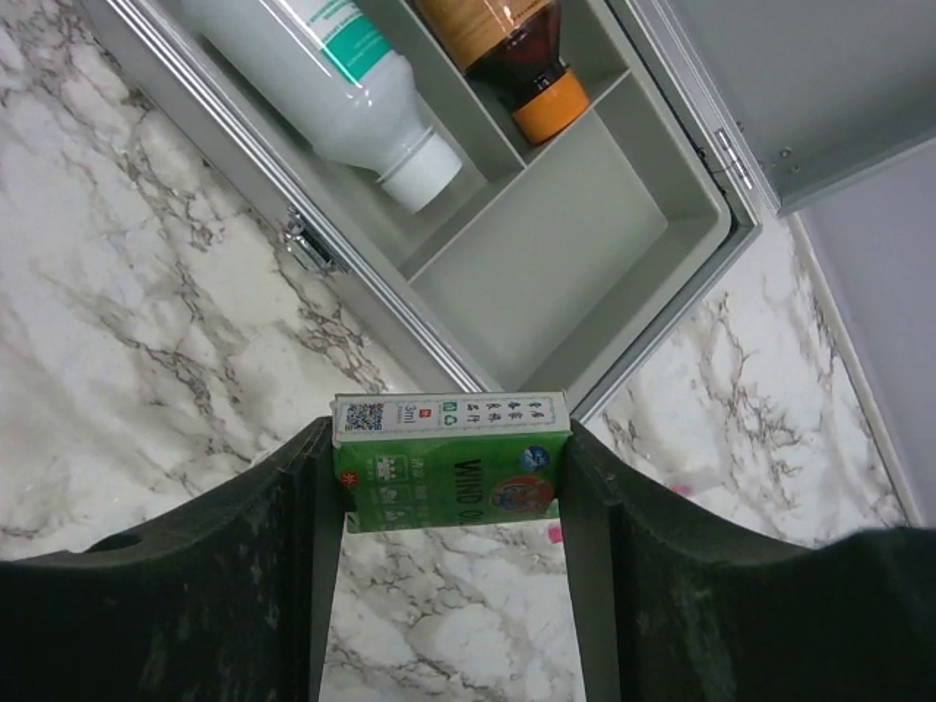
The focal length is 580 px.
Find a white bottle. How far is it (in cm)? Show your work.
Location: (313, 54)
Endpoints: (288, 119), (376, 31)
Size in pixels = sqrt((376 - 288)**2 + (119 - 31)**2) = 124 px
Real size ~ 4.1 cm
Depth = focal length * real size / size in pixels = 580 * 4.1 / 124 = 19.2 cm
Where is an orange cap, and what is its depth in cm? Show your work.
Location: (563, 101)
Endpoints: (524, 132), (581, 88)
Size in pixels = sqrt((581 - 524)**2 + (132 - 88)**2) = 72 px
Real size ~ 2.7 cm
Depth = focal length * real size / size in pixels = 580 * 2.7 / 72 = 21.8 cm
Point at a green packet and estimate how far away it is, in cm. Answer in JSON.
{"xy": [420, 459], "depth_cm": 12.7}
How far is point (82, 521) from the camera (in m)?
0.278
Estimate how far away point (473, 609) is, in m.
0.367
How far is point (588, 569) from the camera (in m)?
0.100
